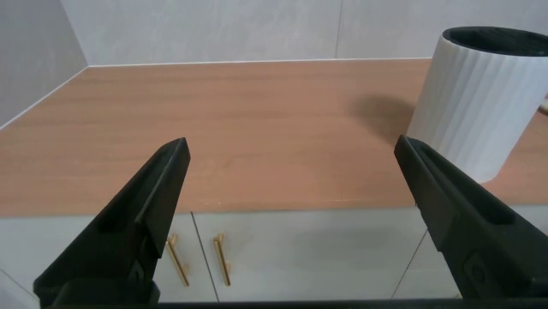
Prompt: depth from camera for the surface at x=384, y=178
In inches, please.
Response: 17.6 in

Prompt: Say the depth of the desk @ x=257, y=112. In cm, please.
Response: 61.6 cm

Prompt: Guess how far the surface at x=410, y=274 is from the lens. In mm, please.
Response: 598 mm

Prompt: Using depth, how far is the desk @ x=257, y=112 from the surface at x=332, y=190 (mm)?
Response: 275 mm

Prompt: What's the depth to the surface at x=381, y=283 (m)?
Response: 0.623 m

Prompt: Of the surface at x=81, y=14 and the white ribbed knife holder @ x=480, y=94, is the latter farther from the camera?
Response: no

